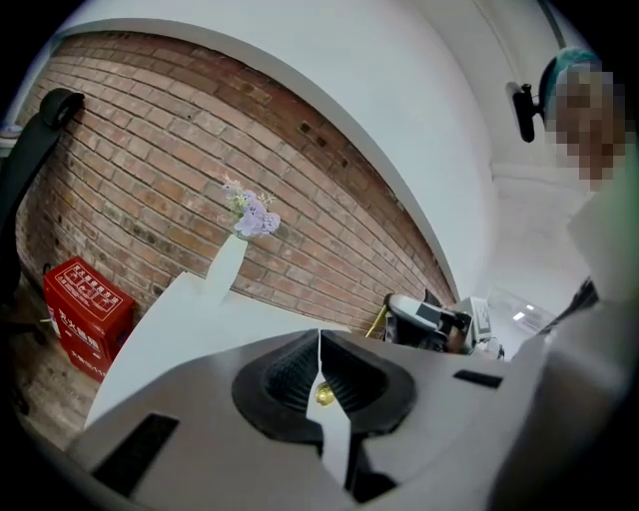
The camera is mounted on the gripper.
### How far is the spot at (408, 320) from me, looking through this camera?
18.3 cm

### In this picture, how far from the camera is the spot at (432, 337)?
18.2 cm

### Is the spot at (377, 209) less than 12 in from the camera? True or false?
False

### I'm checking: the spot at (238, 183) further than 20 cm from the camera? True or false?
True

